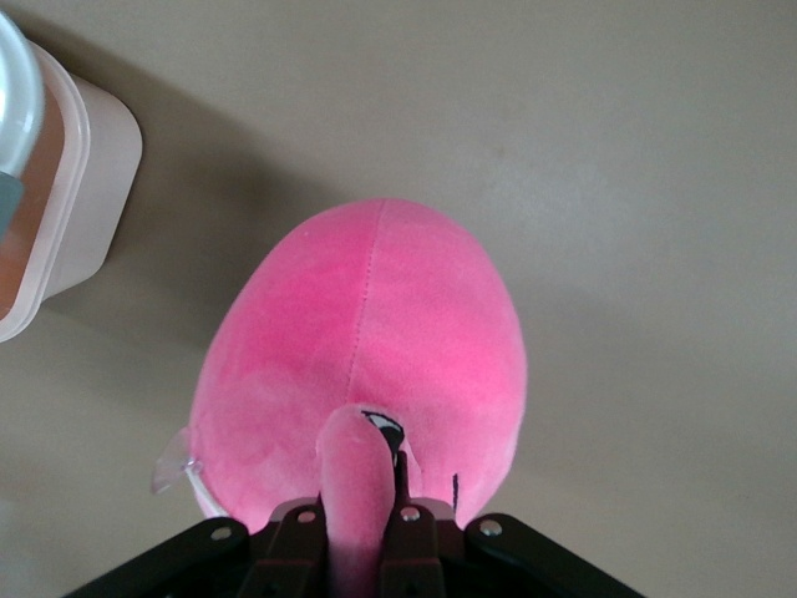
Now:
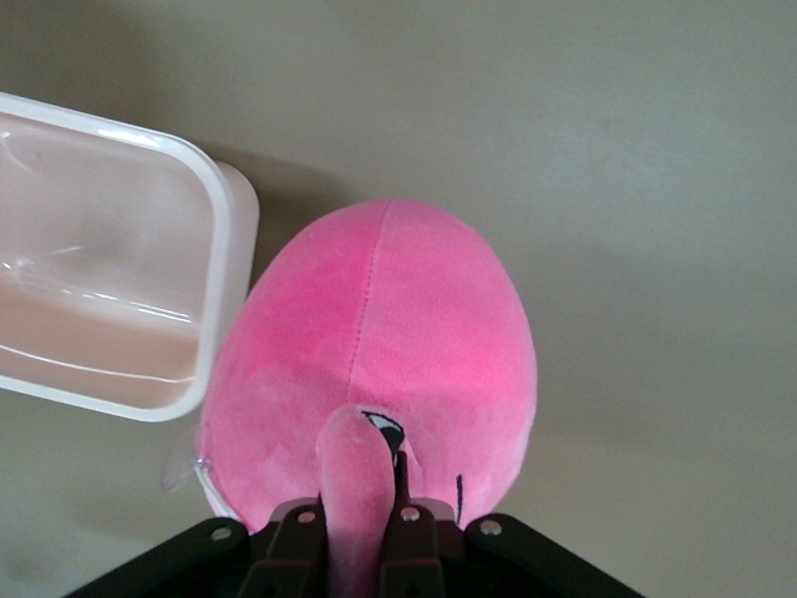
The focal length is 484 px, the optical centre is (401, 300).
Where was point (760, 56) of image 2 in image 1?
[642, 126]
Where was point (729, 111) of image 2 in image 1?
[610, 168]
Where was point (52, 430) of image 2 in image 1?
out of view
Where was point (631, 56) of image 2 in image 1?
[534, 94]
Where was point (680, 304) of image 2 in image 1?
[538, 338]
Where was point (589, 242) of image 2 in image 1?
hidden
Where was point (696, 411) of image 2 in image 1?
[536, 442]
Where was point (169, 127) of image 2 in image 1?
[62, 43]
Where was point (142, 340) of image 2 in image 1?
out of view
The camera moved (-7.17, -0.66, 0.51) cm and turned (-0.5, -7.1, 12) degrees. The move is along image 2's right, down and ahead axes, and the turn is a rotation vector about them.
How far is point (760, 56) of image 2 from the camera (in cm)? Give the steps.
Match in image 1: (642, 126)
Lens distortion: small
Without the rotation = (642, 126) rotated by (0.5, 7.1, -12) degrees = (676, 53)
Disparity in x = 676 - 760 = -84 px
Pixels from centre = 676 - 401 = 275 px
Depth = (focal length × move right - pixels from centre × move ahead) / disparity = (484 × (-7.17) - 275 × 0.51) / (-84) = (-3470.28 - 140.25) / (-84) = -3610.53 / (-84) = 43.0 cm
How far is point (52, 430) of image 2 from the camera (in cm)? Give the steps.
Match in image 1: out of view, so can't triangulate
Estimated depth ≈ 58.3 cm
